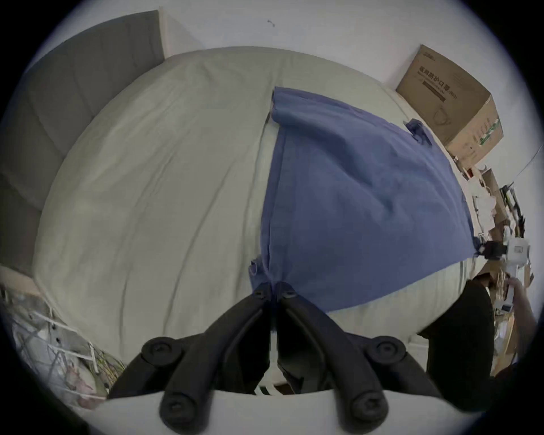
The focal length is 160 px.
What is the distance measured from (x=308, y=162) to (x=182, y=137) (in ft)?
0.58

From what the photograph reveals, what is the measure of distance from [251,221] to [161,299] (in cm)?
11.3

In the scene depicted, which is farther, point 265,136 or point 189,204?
point 265,136

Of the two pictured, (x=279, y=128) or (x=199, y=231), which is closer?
(x=199, y=231)

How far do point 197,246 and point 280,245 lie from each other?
0.251 ft

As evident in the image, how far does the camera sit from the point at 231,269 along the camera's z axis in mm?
132

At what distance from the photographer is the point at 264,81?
0.28m

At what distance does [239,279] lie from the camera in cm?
13.0

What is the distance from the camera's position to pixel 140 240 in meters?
0.13

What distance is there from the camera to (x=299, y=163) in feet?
0.64

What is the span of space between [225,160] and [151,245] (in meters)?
0.12

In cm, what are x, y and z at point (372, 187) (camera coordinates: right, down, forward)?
(14.5, -4.4, 20.2)

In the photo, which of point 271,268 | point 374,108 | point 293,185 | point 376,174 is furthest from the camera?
point 374,108

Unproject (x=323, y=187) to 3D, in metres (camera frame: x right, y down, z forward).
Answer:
(0.061, -0.036, 0.183)

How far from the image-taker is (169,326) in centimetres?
10.1

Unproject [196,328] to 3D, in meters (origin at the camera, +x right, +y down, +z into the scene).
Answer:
(-0.065, 0.094, 0.106)

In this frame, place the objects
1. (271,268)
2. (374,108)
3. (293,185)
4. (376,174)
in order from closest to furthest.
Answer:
(271,268) < (293,185) < (376,174) < (374,108)

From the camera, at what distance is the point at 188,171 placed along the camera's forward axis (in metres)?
0.16

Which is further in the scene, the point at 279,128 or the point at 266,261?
the point at 279,128

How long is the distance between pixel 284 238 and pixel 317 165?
0.355 feet

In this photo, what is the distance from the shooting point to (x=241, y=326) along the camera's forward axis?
0.06 meters

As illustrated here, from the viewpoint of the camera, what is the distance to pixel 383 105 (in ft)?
1.23

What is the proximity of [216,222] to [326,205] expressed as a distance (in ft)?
0.39
